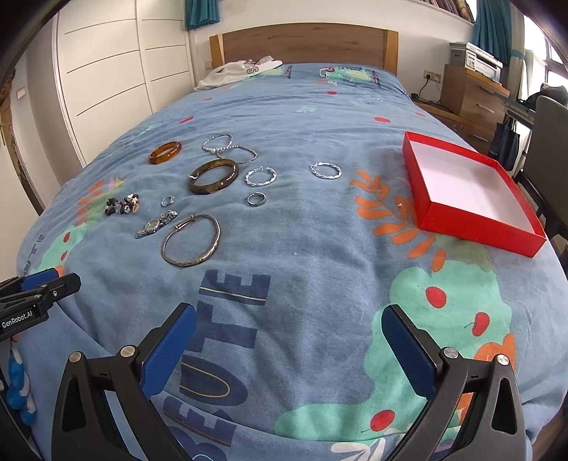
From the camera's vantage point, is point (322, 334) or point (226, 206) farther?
point (226, 206)

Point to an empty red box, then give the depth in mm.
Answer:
(465, 188), 252 mm

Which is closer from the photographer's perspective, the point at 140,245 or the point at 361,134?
the point at 140,245

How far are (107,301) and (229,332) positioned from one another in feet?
0.48

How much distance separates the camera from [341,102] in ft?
1.91

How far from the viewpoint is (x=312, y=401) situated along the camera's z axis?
120mm

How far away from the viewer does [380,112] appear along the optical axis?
1.722 ft

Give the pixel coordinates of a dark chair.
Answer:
[549,142]

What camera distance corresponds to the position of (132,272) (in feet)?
0.61

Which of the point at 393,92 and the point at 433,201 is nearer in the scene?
the point at 433,201

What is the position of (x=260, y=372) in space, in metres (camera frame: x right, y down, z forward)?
(-0.020, 0.092, 0.134)

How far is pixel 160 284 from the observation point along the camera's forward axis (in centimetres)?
17.8

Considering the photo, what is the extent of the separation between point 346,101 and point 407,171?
497mm

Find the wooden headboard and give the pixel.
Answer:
(302,41)

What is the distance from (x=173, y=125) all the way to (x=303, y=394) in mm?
678

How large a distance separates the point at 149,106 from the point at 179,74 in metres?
0.53

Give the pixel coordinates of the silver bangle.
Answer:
(192, 240)

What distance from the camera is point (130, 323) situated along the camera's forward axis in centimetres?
15.4

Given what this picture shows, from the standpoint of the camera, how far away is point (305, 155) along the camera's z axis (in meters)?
0.30

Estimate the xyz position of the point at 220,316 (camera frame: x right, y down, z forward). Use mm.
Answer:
(-54, 59, 161)

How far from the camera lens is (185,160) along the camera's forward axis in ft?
1.10
